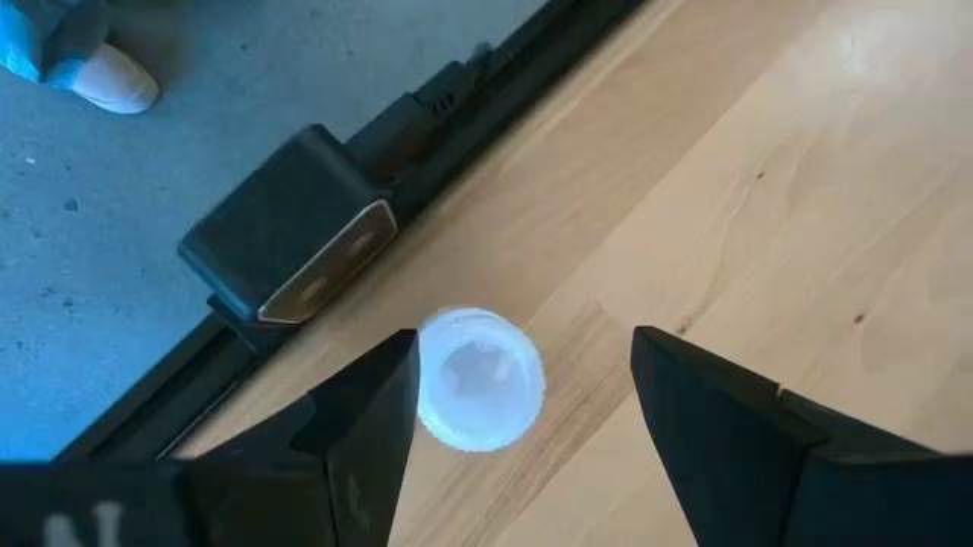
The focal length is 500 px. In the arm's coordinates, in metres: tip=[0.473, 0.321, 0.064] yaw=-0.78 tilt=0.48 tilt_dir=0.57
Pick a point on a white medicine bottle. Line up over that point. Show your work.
White medicine bottle: at (479, 382)
Where the gripper would land: (527, 355)
Error right in the image ≈ -0.011 m
Error up in the image ≈ -0.006 m
Image right, in the arm's axes = (cos(yaw), sin(yaw)) = (cos(-0.78), sin(-0.78)) = (0.711, -0.703)
Image up, in the arm's axes = (-sin(yaw), cos(yaw)) = (0.703, 0.711)
Move = error right · image right + error up · image up = -0.011 · (0.711, -0.703) + (-0.006) · (0.703, 0.711) = (-0.012, 0.003) m
New position = tip + move = (0.473, 0.321) + (-0.012, 0.003) = (0.461, 0.324) m
Distance to move = √((-0.012)² + 0.003²) = 0.012 m
Lined up before moving (within 0.02 m)? 0.012 < 0.02, so yes
